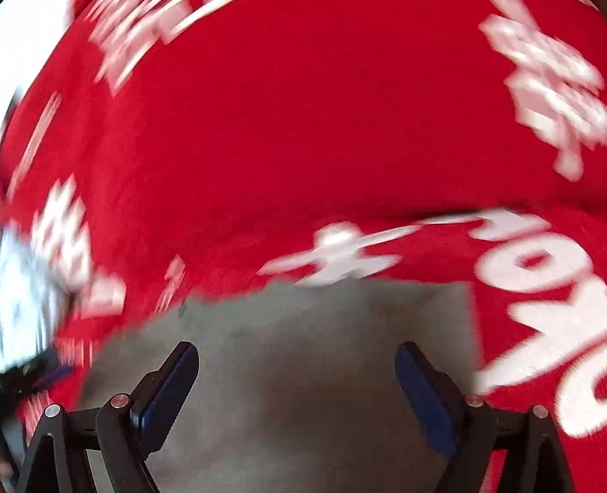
Less than 50cm from the camera: is that where the red blanket at <301, 128> is? Yes or no?
Answer: yes
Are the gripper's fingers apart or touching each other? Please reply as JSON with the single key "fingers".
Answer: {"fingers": "apart"}
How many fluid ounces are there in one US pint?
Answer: 16 US fluid ounces.
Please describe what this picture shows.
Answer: The picture shows a red fabric with white lettering and shapes, a greyish-brown piece of material lying in front of it, and two dark gripper fingers with blue inner pads at the lower edge.
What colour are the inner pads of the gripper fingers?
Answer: The inner pads are dark blue.
Are the camera and the surface at <356, 238> less than 48cm apart? Yes or no?
Answer: yes
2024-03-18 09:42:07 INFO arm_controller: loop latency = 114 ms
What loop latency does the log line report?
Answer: The reported loop latency is 114 ms.
